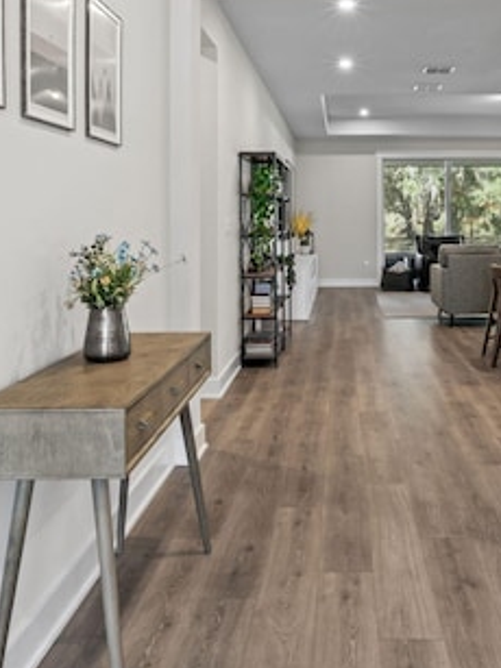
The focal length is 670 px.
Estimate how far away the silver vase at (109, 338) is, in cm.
187.5
